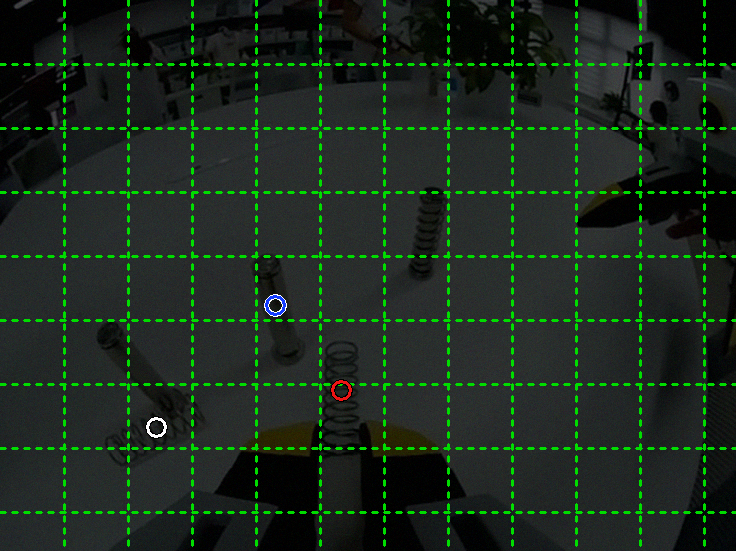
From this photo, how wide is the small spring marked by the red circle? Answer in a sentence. Width-wise, the small spring marked by the red circle comes in at 0.017 meters.
